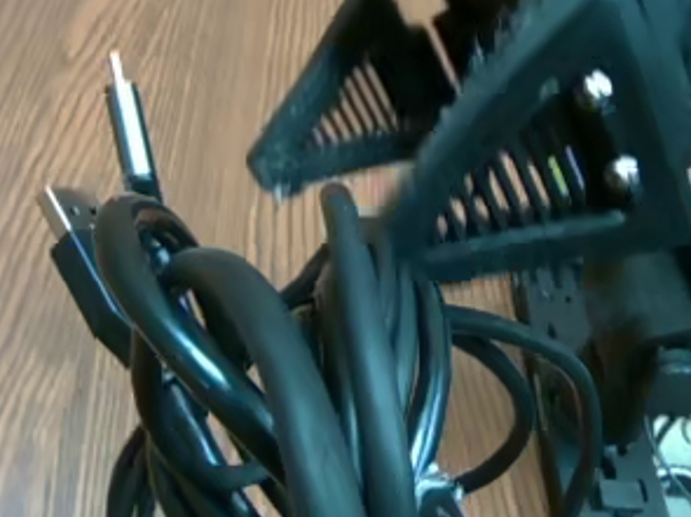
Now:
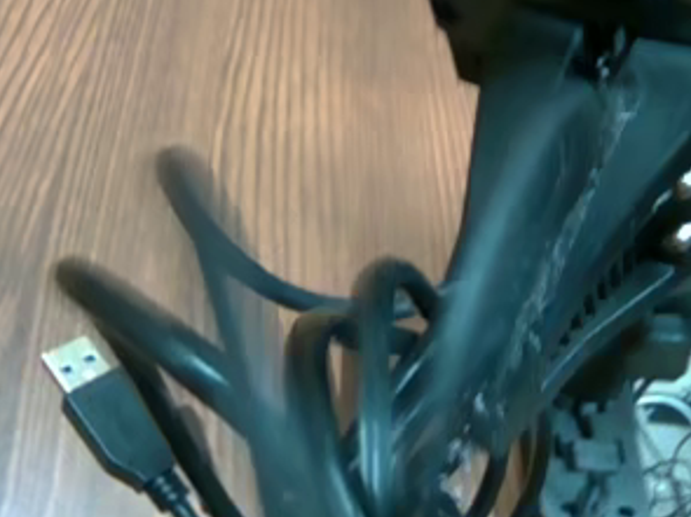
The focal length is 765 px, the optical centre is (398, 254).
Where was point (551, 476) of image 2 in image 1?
[580, 513]
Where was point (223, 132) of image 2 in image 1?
[257, 211]
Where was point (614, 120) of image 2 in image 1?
moved
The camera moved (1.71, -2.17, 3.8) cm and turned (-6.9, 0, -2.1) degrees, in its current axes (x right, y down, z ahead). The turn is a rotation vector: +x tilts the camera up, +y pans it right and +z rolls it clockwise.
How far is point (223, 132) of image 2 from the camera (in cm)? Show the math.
In image 1: (257, 211)
Lens distortion: small
Without the rotation = (257, 211) rotated by (6.9, 0, 2.1) degrees = (258, 112)
Shift in x = 258 − 223 = 35 px
Pixels from centre = 258 − 398 = -140 px
Depth = (focal length × move right − pixels from centre × move ahead) ÷ shift = (765 × 1.71 − (-140) × 3.8) ÷ 35 = (1308.15 − (-532)) ÷ 35 = 1840.15 ÷ 35 = 52.6 cm
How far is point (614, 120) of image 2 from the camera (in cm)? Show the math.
In image 1: it moved, so can't triangulate
Estimated depth ≈ 13.8 cm
